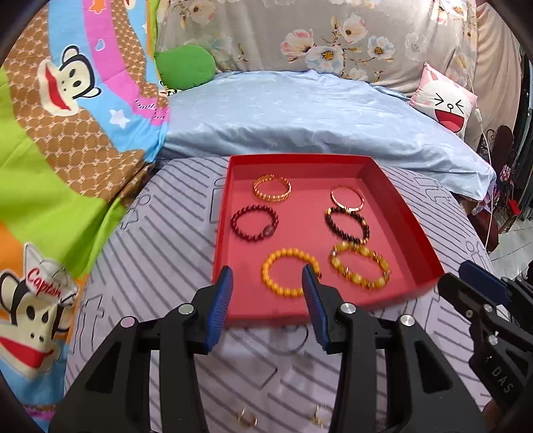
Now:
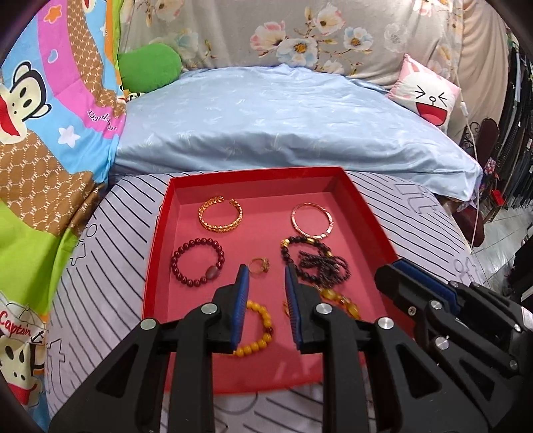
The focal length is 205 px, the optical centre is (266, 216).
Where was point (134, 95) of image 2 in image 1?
[172, 91]
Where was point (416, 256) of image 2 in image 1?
[432, 233]
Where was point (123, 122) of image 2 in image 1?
[169, 112]
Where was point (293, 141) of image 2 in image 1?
[328, 137]
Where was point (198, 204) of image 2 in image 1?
[252, 179]
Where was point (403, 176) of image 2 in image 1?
[422, 173]
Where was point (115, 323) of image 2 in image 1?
[171, 275]
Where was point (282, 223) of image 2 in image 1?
[324, 198]
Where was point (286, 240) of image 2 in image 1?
[329, 210]
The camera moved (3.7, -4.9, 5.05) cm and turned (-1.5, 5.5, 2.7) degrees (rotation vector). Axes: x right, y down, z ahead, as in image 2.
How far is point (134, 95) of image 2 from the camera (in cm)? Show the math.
Match in image 1: (172, 91)
Lens distortion: too large to triangulate
Depth ~ 62.7 cm
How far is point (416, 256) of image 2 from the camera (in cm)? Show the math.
Match in image 1: (432, 233)
Lens distortion: too large to triangulate
Depth ~ 23.1 cm
